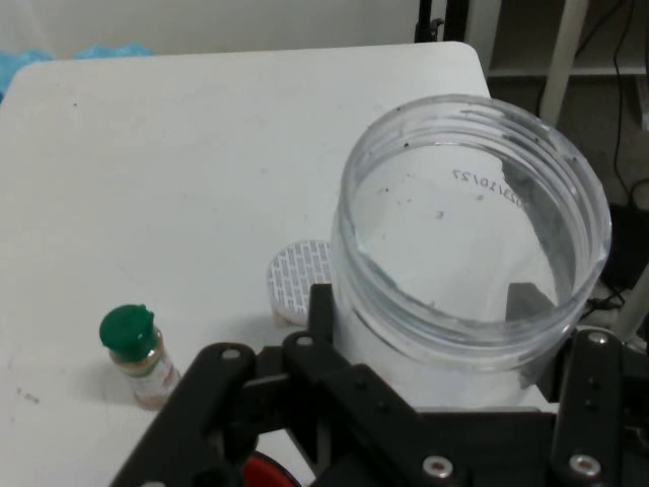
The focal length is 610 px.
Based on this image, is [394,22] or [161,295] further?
[394,22]

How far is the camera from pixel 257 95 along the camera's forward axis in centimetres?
74.3

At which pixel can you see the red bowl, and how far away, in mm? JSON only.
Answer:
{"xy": [266, 471], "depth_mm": 403}

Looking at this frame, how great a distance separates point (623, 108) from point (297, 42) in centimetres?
83.4

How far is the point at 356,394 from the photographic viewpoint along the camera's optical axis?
0.372 feet

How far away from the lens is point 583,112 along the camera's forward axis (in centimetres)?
150.3

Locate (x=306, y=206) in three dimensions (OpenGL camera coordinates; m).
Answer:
(-0.019, 0.037, -0.628)

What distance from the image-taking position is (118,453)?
474mm

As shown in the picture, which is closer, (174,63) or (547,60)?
(174,63)

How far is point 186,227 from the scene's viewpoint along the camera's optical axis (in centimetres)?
61.6

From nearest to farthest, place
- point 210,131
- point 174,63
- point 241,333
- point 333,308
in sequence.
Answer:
point 333,308, point 241,333, point 210,131, point 174,63

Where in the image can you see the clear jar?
(473, 264)

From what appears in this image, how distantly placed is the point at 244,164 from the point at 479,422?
57.7 cm

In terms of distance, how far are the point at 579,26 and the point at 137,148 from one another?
2.783 ft

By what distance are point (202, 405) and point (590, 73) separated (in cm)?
132.1

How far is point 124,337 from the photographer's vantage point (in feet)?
1.388

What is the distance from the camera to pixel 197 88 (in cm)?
75.8

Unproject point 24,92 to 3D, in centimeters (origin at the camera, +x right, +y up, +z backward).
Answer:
(-37.3, 18.6, -77.0)

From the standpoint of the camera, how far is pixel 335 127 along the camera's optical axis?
0.701m
